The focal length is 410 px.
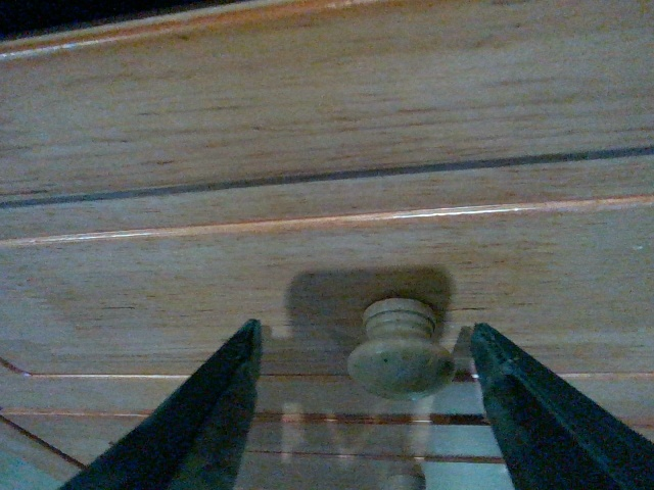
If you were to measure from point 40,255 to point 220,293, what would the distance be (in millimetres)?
45

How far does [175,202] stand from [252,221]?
16 mm

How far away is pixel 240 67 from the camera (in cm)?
6.3

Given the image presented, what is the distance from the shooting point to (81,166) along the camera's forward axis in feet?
0.262

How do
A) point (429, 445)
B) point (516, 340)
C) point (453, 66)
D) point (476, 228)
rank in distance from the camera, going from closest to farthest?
point (453, 66)
point (476, 228)
point (516, 340)
point (429, 445)

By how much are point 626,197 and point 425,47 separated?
4.9cm

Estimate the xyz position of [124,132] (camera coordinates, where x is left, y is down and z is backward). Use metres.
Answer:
(0.037, -0.022, -0.073)

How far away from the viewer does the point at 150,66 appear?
0.065 m

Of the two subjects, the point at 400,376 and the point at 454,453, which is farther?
the point at 454,453

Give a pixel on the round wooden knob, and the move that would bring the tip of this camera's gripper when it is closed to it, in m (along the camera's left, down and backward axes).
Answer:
[401, 352], offset (-0.007, 0.001, 0.013)

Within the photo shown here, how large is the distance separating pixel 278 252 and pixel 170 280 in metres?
0.031

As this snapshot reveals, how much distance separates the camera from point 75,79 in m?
0.067

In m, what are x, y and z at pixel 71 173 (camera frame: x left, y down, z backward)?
(0.051, -0.016, -0.081)

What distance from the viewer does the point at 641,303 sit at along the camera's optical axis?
0.309ft

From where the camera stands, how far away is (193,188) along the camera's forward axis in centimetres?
8.1

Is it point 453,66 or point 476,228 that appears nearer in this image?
point 453,66

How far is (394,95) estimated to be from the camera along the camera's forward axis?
65mm

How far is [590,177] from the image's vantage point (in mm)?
72
